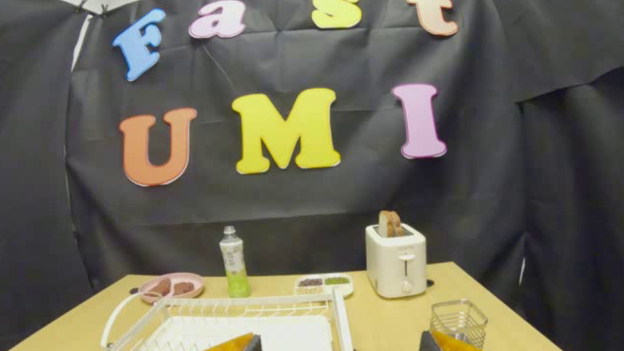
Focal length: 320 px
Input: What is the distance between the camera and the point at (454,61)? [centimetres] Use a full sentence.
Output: Looking through the camera, the point at (454,61) is about 99.7 cm away.
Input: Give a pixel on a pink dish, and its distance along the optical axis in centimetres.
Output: (179,286), 83.2 cm
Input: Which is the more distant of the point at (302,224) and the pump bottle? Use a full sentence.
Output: The camera can't see the pump bottle from here.
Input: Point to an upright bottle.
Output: (233,262)
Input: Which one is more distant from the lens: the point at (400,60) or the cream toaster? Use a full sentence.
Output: Depth comparison of the point at (400,60) and the cream toaster: the farther is the point at (400,60).
